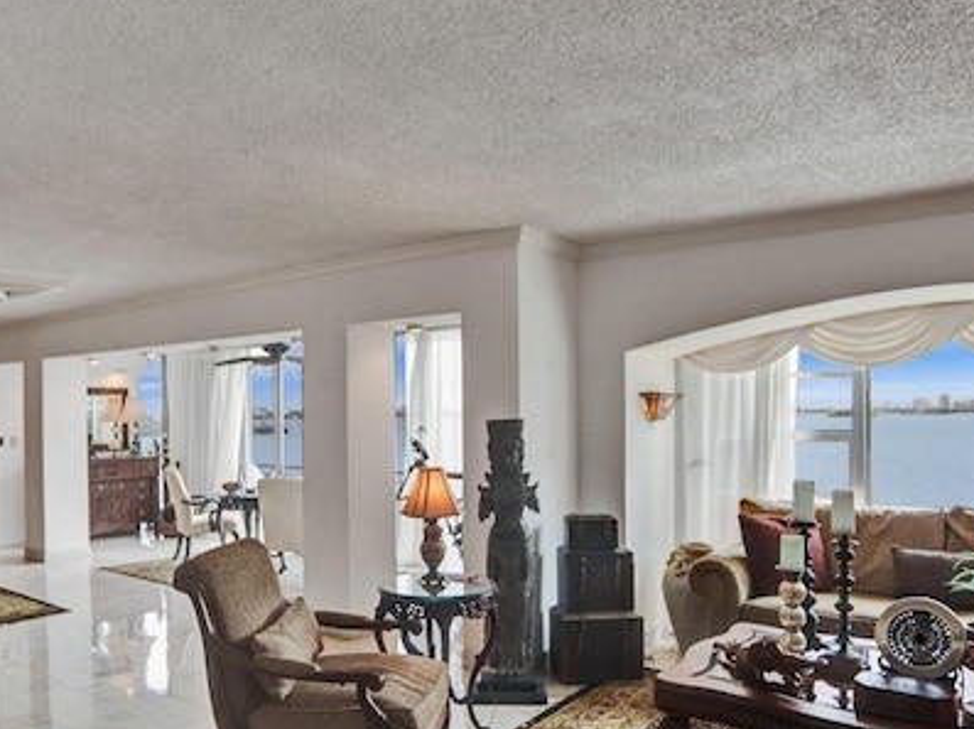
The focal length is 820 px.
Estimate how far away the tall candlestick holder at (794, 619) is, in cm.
298.0
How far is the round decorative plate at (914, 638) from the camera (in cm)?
260.5
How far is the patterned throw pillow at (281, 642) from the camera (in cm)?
292.6
